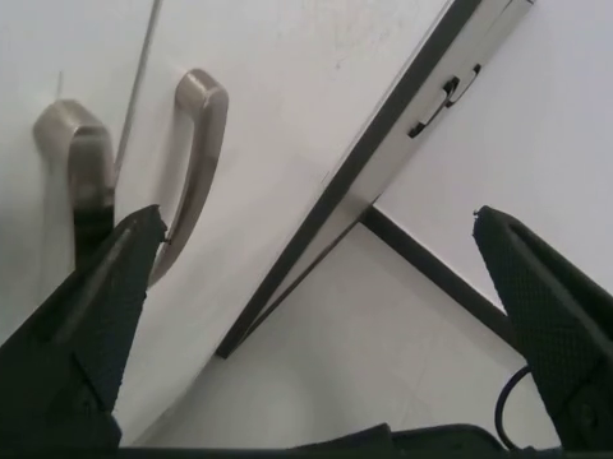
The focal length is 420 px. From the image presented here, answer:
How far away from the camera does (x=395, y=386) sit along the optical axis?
97.1 cm

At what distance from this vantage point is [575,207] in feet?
3.51

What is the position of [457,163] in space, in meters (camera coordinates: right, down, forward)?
(0.391, -0.171, 1.110)

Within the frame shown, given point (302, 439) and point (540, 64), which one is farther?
point (540, 64)

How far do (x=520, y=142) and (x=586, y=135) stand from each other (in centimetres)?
13.8

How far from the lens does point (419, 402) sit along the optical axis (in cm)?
97.0

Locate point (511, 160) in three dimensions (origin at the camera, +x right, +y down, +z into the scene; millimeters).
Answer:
(517, -177, 1085)

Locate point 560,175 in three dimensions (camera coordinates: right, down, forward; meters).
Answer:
(0.622, -0.134, 1.055)

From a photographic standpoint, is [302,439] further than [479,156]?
No

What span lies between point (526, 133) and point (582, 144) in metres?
0.12

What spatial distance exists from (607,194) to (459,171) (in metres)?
0.34

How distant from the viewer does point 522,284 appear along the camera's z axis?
105 millimetres

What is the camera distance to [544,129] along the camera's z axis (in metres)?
1.03

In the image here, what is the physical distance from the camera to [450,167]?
44.11 inches

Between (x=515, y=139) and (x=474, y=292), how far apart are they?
1.444 ft

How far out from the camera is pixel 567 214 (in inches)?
42.64

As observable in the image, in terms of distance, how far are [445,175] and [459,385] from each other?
54.8 centimetres

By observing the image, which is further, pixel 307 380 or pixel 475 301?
pixel 475 301

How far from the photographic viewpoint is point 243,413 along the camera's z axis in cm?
74.7

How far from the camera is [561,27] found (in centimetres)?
92.2

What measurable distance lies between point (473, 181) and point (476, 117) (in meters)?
0.17
